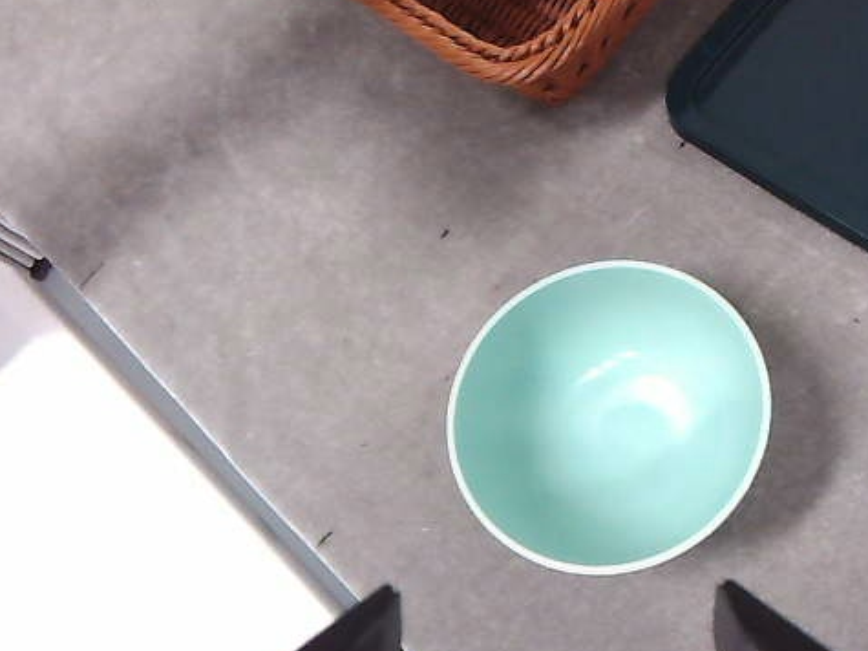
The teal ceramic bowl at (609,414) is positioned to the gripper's right.
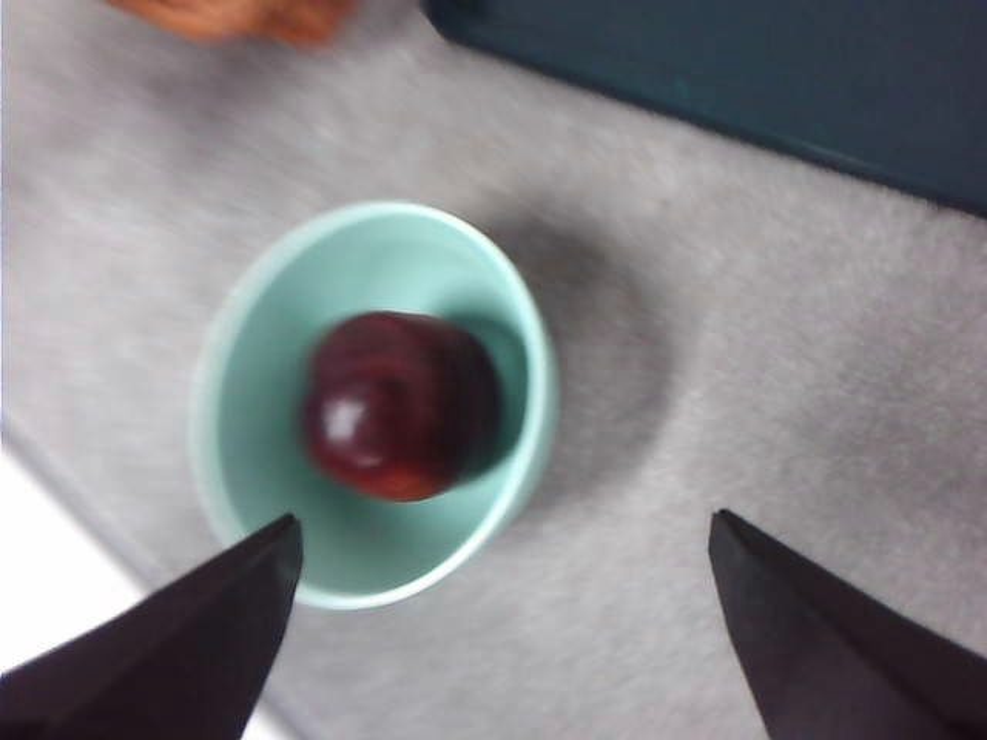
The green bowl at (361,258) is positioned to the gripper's left.
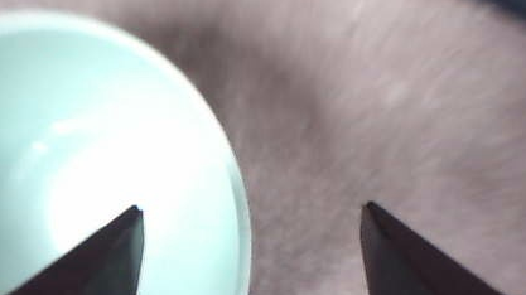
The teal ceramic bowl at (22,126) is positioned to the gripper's left.
